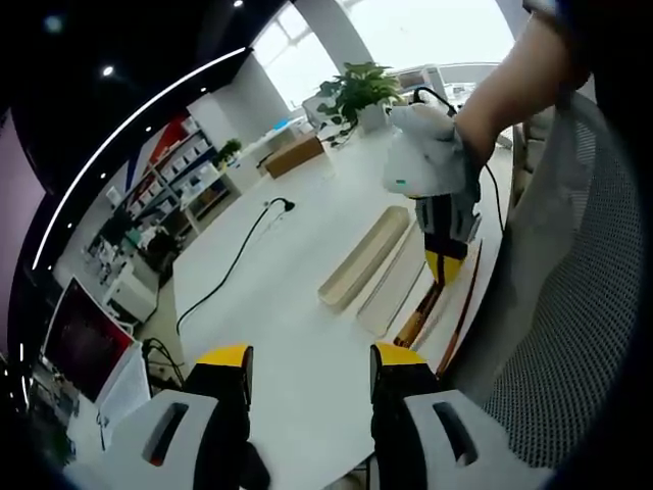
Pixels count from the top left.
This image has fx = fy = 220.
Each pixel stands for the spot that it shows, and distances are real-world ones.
[INFO] distance from pixel <456, 121> to pixel <468, 343>: 258 mm
[INFO] distance from pixel <478, 354> to pixel <254, 391>: 345 mm
[INFO] distance from pixel <413, 120> to pixel <323, 142>: 1029 mm
[INFO] pixel <468, 343> depth estimate: 207 mm
[INFO] farthest of pixel <323, 142> and pixel <456, 121>: pixel <323, 142>
[INFO] pixel <478, 354> observed depth: 190 mm
[INFO] depth at pixel <254, 391>: 296 mm
